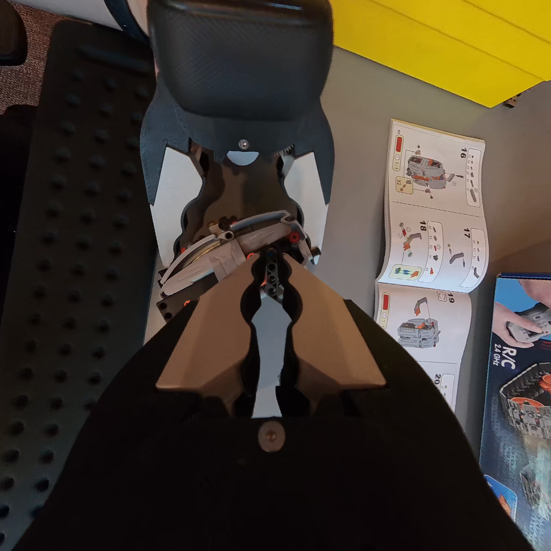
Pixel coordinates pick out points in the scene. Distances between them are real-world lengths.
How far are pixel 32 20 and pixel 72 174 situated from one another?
117.6 centimetres

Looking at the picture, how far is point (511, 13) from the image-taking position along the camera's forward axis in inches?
7.20

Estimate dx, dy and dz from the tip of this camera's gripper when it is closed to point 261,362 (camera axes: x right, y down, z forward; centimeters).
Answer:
(-1.3, 10.2, 8.3)

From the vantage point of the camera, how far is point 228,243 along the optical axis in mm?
164

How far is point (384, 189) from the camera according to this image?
0.847 ft

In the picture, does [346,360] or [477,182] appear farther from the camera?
[477,182]

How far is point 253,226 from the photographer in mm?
174

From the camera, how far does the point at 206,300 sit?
0.10 m

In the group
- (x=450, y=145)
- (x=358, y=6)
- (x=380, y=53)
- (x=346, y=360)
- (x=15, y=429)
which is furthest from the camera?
(x=450, y=145)

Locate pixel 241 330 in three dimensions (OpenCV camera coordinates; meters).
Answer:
(-0.012, 0.019, 0.082)

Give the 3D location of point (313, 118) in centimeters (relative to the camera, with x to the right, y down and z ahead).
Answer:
(2.2, -9.2, 13.6)

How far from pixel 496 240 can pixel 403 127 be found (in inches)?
7.14

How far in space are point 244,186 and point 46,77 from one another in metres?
0.17

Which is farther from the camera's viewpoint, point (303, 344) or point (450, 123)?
point (450, 123)

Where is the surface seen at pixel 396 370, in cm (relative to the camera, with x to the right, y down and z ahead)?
(3.6, 2.8, 6.8)

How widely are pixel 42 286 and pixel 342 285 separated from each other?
10.40 inches

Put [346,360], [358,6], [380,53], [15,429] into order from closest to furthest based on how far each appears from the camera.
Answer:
[346,360] → [15,429] → [358,6] → [380,53]

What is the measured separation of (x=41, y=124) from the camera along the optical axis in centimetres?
17.9

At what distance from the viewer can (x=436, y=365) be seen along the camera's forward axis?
0.888 ft

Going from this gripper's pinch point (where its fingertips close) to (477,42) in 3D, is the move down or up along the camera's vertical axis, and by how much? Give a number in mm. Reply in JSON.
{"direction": "up", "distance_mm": 198}

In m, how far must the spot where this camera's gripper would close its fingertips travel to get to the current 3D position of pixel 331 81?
0.22

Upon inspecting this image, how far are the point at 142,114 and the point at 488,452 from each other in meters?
0.48

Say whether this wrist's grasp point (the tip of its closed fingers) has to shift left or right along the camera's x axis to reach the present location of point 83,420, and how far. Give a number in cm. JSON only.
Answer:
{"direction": "left", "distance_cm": 15.4}

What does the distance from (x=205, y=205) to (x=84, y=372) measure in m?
0.17

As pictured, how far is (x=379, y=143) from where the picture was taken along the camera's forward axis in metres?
0.26

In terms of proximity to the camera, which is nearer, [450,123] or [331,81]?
[331,81]

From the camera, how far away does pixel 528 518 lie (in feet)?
0.74
